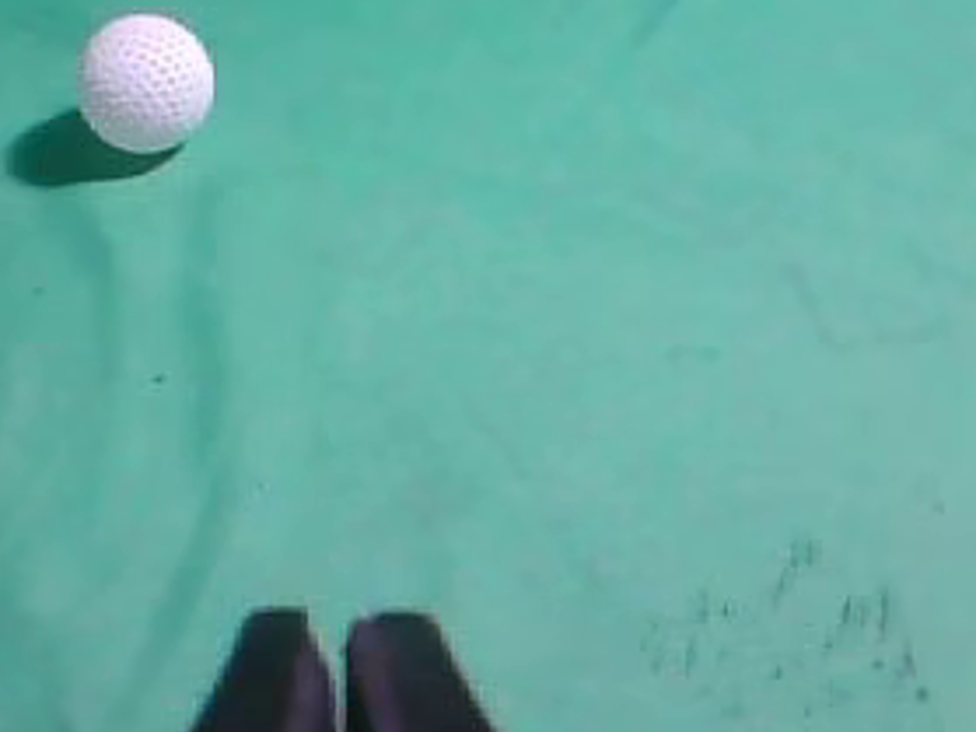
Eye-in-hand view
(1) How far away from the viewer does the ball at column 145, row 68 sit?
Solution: 49.8 cm
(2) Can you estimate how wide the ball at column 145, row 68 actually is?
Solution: 3.9 cm
